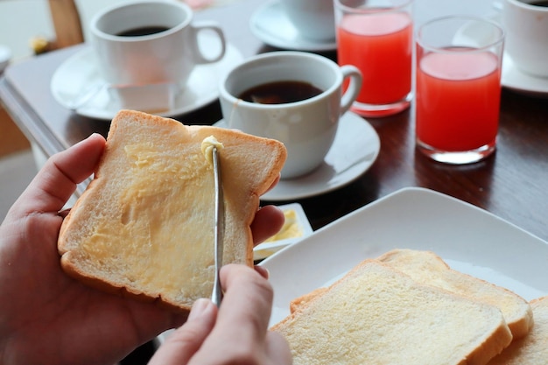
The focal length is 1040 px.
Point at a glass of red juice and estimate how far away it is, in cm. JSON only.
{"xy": [458, 87], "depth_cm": 70.3}
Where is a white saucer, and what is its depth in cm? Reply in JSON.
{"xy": [108, 106], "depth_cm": 81.1}
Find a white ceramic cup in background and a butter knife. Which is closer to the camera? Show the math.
White ceramic cup in background: pixel (293, 115), depth ~ 68.7 cm
Butter knife: pixel (218, 227), depth ~ 55.2 cm
Comparison: 55.2 < 68.7
Answer: butter knife
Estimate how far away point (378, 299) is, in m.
0.596
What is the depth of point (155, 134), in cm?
62.0
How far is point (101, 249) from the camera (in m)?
0.581
